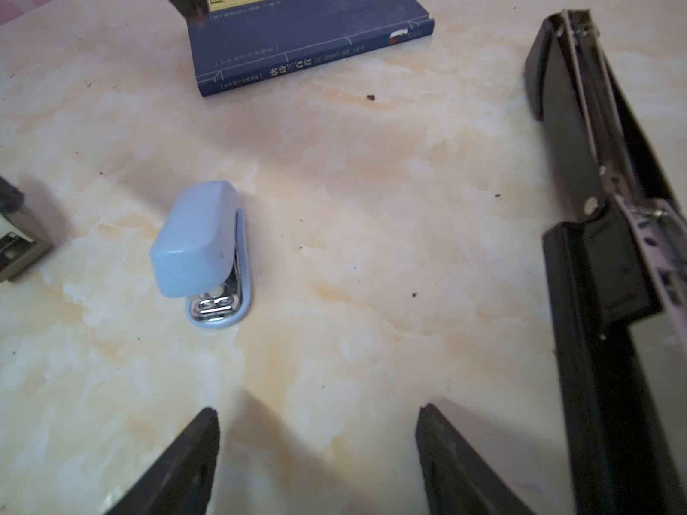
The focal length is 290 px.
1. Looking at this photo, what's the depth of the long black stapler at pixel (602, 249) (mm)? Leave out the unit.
112
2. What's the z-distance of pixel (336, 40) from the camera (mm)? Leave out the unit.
218
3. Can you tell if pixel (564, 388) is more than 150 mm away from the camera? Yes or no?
No
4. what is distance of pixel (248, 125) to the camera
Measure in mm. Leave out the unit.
188
